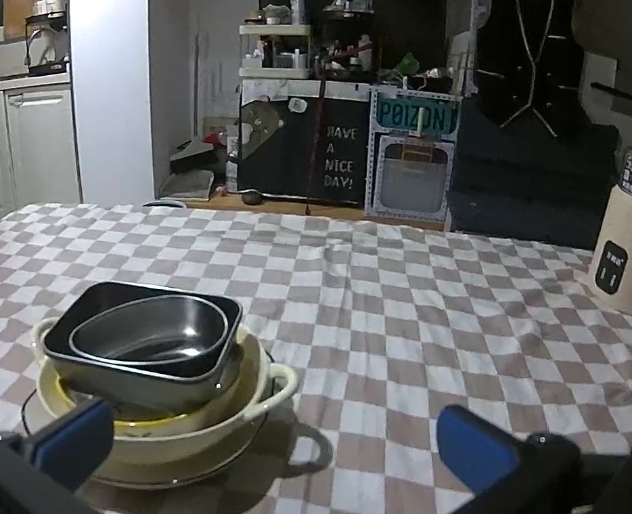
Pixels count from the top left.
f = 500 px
the spot at [218, 24] camera depth = 2.47 m.
the spot at [347, 508] camera depth = 0.32 m.
the spot at [168, 504] camera depth = 0.31 m.
the spot at [507, 78] camera depth = 1.96 m.
the spot at [93, 138] camera depth = 2.31 m.
the spot at [7, 131] camera depth = 2.35 m.
straight-line distance the spot at [307, 265] to the spot at [168, 504] = 0.41 m.
spatial distance the spot at [347, 508] to the spot at [7, 131] = 2.80 m.
